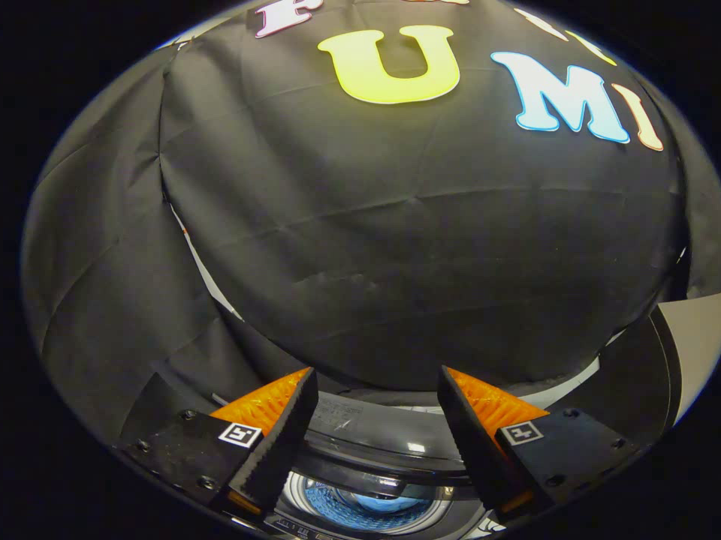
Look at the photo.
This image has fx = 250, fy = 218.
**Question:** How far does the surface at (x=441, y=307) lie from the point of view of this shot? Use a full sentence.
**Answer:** Looking through the camera, the surface at (x=441, y=307) is about 70.1 centimeters away.

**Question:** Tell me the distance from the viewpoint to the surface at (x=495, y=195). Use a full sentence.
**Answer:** Measured from the camera, the surface at (x=495, y=195) is 50.9 centimeters away.

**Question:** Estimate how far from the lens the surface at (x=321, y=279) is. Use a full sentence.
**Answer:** By my estimate, the surface at (x=321, y=279) is 67.8 centimeters from the camera.

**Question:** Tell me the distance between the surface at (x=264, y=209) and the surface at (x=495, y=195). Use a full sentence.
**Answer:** Measured in 3D, the distance from the surface at (x=264, y=209) to the surface at (x=495, y=195) is 56.5 centimeters.

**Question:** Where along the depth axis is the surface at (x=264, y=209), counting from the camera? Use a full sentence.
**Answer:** The image puts the surface at (x=264, y=209) at a depth of 56.2 centimeters.

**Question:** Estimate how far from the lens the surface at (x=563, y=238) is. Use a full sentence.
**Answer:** The surface at (x=563, y=238) is at a depth of 50.4 centimeters.

